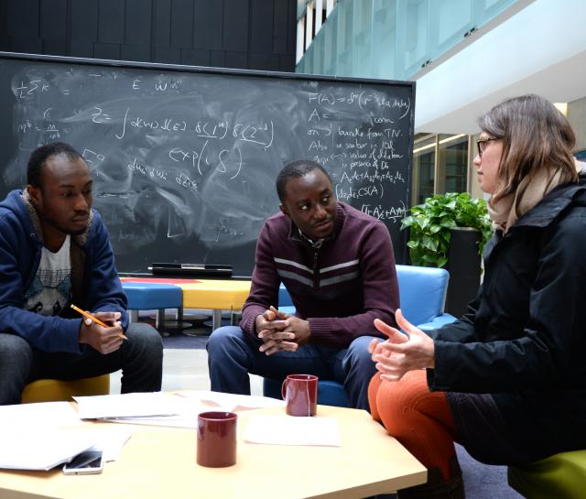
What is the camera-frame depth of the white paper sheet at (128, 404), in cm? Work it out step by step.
Edges: (77, 408), (183, 403)
Physical size across the view ≈ 25.2 cm
Size in pixels = sqrt((183 - 77)^2 + (408 - 403)^2) = 106 px
Focal length ≈ 660 px
Distance = focal length * physical size / size in pixels = 660 * 25.2 / 106 = 156.9 cm
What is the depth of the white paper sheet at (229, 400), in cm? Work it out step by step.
Edges: (176, 394), (279, 400)
Physical size across the view ≈ 27.0 cm
Size in pixels = sqrt((279 - 176)^2 + (400 - 394)^2) = 103 px
Distance = focal length * physical size / size in pixels = 660 * 27.0 / 103 = 173.0 cm
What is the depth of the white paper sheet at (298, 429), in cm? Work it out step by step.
Edges: (245, 429), (339, 433)
Physical size across the view ≈ 20.4 cm
Size in pixels = sqrt((339 - 245)^2 + (433 - 429)^2) = 94 px
Distance = focal length * physical size / size in pixels = 660 * 20.4 / 94 = 143.2 cm
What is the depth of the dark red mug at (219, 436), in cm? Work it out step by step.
Edges: (216, 411), (216, 468)
Physical size across the view ≈ 10.3 cm
Size in pixels = 468 - 411 = 57 px
Distance = focal length * physical size / size in pixels = 660 * 10.3 / 57 = 119.3 cm
